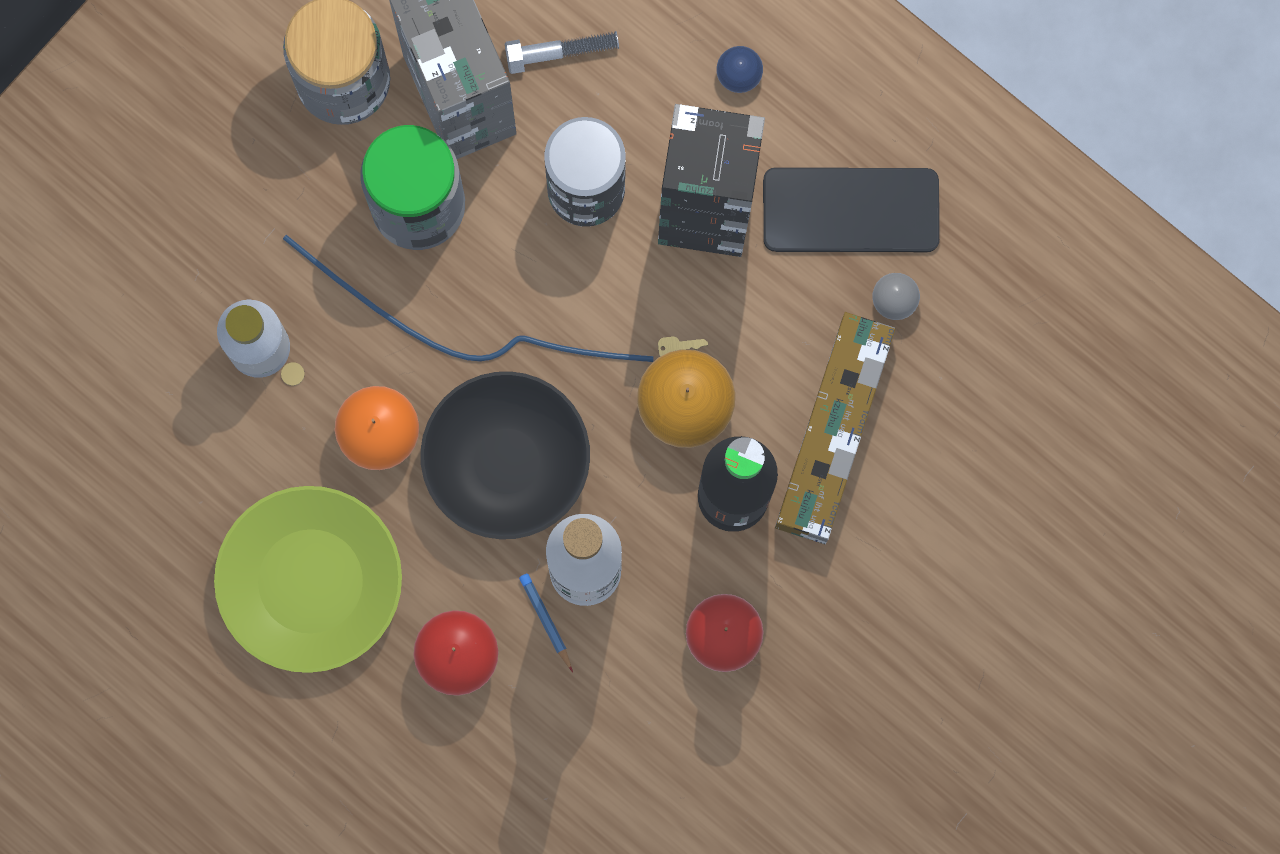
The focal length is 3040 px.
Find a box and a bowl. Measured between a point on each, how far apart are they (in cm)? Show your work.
Box: at (835, 428), depth ~ 252.5 cm
Bowl: at (505, 455), depth ~ 255.3 cm
Difference across the image ~ 27.6 cm
Depth difference = 255.3 - 252.5 = 2.8 cm
Total distance = sqrt(difference across the image**2 + depth difference**2) = sqrt(27.6**2 + 2.8**2) = 27.7 cm
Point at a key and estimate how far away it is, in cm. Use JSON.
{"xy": [677, 345], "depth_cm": 256.9}
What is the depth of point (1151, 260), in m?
2.587
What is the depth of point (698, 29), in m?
2.615
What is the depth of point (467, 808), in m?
2.512
